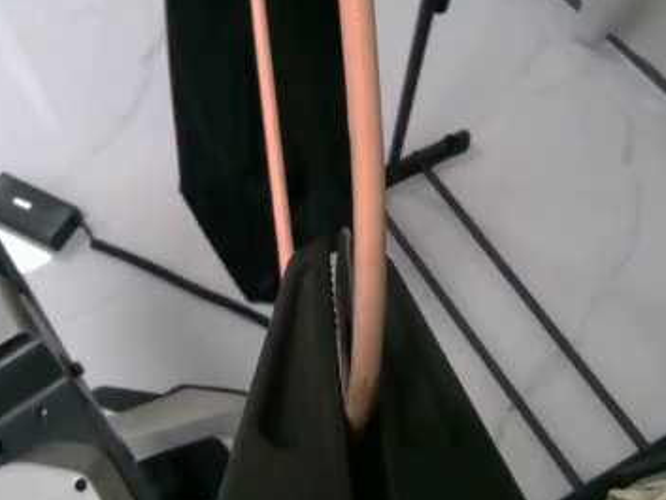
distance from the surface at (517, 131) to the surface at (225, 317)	0.79 metres
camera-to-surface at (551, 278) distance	1.26 metres
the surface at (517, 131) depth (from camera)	1.44 metres
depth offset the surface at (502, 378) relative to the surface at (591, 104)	-0.33 metres
